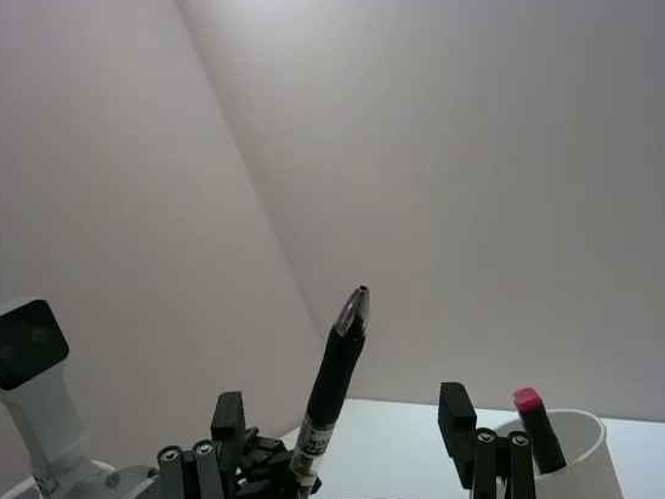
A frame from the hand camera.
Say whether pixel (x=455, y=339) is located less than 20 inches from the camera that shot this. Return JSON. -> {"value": false}
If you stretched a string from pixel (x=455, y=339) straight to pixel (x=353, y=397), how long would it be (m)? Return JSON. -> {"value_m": 0.412}
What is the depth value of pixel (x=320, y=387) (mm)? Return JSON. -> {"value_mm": 160}
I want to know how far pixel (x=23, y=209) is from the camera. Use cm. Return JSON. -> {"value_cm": 77.0}
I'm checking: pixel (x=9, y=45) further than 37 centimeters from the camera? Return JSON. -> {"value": true}
